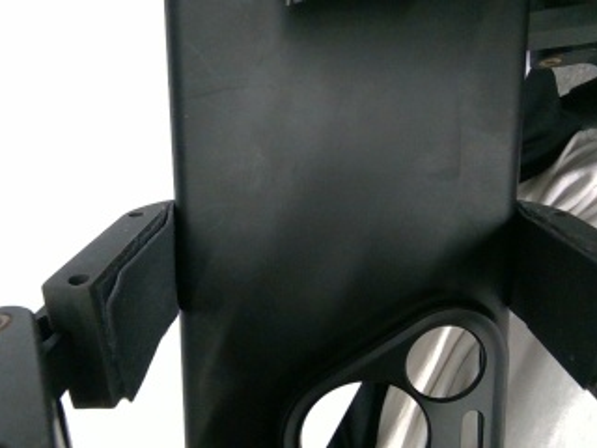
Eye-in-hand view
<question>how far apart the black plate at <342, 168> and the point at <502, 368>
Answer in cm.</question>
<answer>5.5</answer>
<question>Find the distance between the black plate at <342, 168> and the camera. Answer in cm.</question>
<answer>8.0</answer>
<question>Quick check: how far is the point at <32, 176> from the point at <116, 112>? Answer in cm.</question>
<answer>3.8</answer>
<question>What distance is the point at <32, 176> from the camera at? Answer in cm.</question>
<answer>15.1</answer>
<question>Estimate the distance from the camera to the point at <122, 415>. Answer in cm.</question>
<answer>17.2</answer>
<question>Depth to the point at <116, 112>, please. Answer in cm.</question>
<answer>15.3</answer>
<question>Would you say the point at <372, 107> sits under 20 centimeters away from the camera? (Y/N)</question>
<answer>Y</answer>
